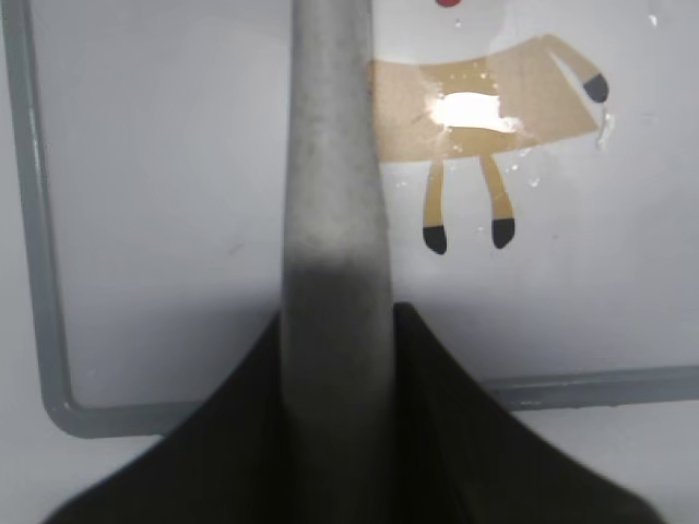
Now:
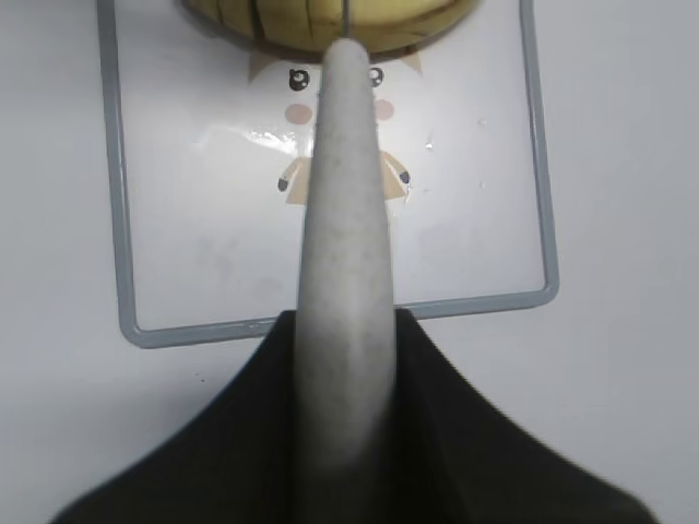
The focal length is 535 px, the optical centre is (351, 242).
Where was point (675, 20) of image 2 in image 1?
out of view
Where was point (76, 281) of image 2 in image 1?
out of view
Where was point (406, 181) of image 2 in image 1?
[601, 99]
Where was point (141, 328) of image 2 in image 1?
[79, 403]
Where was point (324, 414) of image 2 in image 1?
moved
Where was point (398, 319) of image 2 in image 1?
on the gripper
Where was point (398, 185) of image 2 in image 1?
[580, 107]
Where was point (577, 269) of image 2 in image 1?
out of view
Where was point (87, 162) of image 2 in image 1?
out of view
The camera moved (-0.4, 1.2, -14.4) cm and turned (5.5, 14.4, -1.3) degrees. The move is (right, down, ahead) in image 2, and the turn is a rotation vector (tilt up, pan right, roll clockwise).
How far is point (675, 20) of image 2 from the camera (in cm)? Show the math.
Same point in image 1: out of view, so can't triangulate
Depth by eye ~ 30.0 cm
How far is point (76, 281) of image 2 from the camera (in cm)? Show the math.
Same point in image 1: out of view, so can't triangulate
Depth by eye ~ 26.3 cm
